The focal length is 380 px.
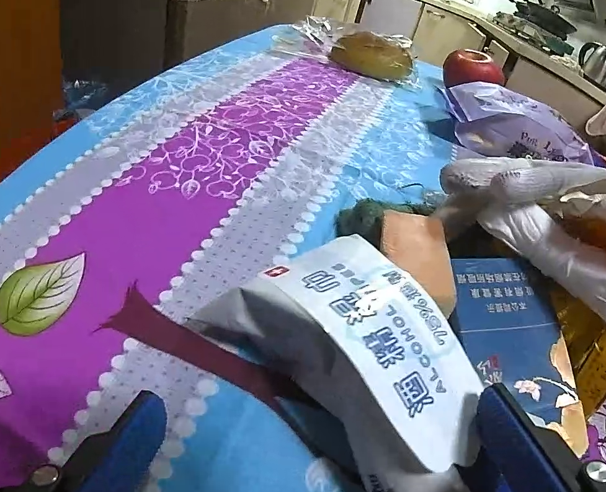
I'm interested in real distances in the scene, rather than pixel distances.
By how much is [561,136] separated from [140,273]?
1.206ft

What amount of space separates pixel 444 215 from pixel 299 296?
9.9 cm

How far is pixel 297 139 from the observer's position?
0.261 meters

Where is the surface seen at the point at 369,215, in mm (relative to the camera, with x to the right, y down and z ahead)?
(32, -15, 182)

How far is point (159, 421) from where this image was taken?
0.102 metres

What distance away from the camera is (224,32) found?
668mm

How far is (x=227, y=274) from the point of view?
16.6 centimetres

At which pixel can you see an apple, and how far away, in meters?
(474, 67), 0.385 meters

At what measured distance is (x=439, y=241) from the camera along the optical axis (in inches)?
6.31

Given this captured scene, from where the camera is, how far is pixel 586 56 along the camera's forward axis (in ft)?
3.955

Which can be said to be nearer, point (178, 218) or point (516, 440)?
point (516, 440)

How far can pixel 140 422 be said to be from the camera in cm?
9.0

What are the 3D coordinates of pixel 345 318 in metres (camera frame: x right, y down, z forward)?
(0.012, 0.020, 0.103)

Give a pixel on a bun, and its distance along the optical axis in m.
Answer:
(371, 54), 0.392 m

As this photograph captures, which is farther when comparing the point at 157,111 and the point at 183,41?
the point at 183,41

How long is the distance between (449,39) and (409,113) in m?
2.616

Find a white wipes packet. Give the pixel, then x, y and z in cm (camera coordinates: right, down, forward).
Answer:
[368, 377], at (1.7, 3.3, 9.2)

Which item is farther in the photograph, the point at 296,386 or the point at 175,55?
the point at 175,55

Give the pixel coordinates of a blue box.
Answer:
(505,326)

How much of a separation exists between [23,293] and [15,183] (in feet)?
0.311

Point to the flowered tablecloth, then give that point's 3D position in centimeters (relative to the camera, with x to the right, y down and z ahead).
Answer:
[169,202], at (-7.1, -2.4, 19.4)

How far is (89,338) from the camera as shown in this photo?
0.430 ft
